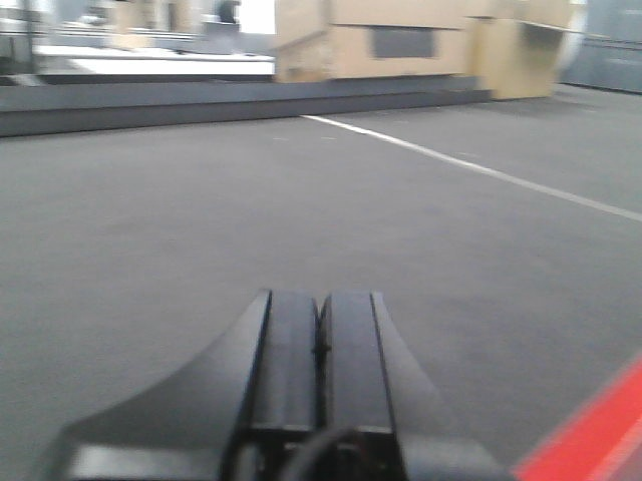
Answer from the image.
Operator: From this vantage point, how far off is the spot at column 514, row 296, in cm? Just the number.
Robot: 45.3
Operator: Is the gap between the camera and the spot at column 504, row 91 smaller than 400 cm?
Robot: Yes
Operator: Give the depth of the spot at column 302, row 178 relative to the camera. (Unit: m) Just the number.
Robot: 0.752
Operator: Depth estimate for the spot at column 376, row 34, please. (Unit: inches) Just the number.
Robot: 51.4
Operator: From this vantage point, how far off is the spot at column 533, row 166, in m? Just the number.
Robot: 0.874
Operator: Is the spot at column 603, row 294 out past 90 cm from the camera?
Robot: No
